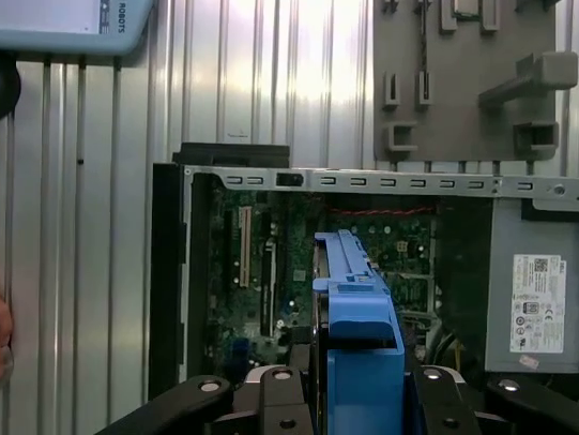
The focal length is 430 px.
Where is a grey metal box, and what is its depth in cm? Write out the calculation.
Position in the image: (538, 231)
Edges: (532, 371), (542, 221)
Apparent size = sqrt((542 - 532)**2 + (371 - 221)**2) = 150 px
True size ~ 12.0 cm
Depth = focal length * true size / apparent size = 430 * 12.0 / 150 = 34.4 cm
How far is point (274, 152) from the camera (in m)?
0.34
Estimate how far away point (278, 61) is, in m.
0.48
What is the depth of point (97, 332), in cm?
48.7
